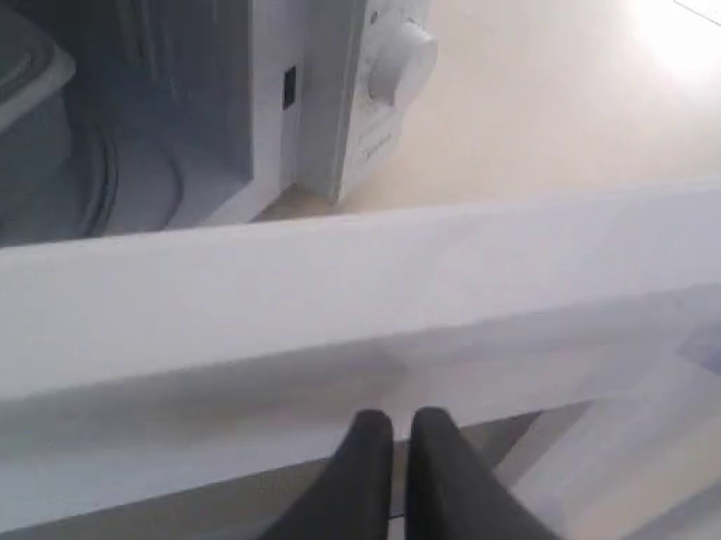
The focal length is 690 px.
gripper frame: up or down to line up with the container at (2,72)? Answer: Up.
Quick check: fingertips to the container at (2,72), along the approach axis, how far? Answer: 19.1 centimetres.
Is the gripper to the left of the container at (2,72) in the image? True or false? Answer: False.
